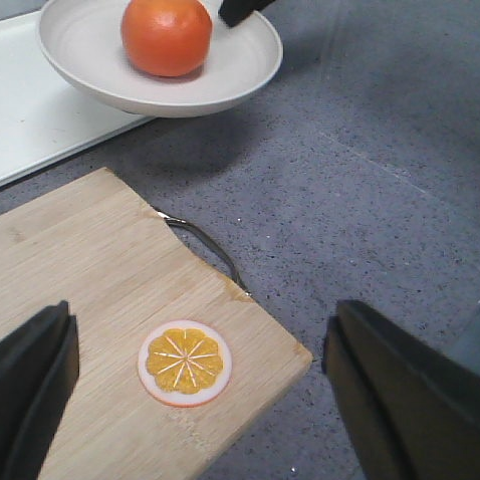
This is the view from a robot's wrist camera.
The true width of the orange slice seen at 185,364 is 5.8 centimetres.
